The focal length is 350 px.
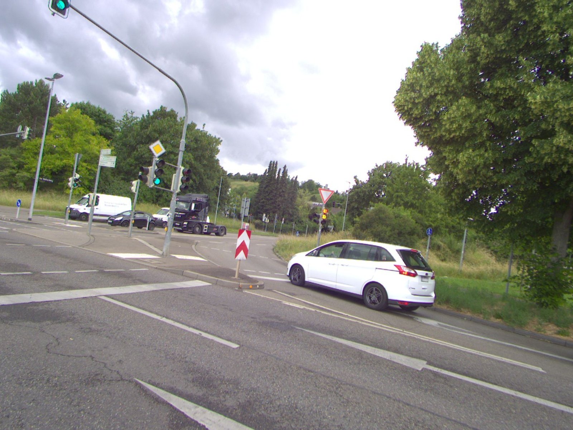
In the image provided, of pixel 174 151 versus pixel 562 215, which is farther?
pixel 174 151

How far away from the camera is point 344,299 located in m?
9.78

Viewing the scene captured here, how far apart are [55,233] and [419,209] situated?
2989 centimetres

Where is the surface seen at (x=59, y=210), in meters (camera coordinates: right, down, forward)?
(-24.23, -0.42, 36.39)

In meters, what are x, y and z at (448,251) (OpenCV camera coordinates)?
(12.61, 2.73, 28.37)

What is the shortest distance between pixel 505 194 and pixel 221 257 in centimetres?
1077

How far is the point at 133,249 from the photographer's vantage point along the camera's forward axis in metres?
13.0

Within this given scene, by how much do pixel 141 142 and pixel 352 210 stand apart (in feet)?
117

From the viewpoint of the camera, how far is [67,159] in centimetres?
4423

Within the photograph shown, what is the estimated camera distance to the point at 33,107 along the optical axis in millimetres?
45465

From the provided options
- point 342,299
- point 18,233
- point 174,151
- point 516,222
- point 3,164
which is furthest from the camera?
point 174,151

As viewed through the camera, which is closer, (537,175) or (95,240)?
(537,175)

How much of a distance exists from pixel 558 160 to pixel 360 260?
5.00m

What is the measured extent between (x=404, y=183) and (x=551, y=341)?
1113 inches

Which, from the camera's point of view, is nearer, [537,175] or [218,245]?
[537,175]

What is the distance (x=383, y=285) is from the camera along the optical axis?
8.61m

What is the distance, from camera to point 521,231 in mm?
11603

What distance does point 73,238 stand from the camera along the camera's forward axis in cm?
1357

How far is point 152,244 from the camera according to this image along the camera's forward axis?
15805mm

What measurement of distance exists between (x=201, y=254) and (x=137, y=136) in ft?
158

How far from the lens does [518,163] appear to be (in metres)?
10.4

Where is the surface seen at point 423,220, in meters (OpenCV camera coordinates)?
(12.07, 0.48, 32.19)

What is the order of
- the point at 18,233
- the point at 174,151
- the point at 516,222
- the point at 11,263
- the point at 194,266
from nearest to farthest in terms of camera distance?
the point at 11,263 < the point at 194,266 < the point at 516,222 < the point at 18,233 < the point at 174,151
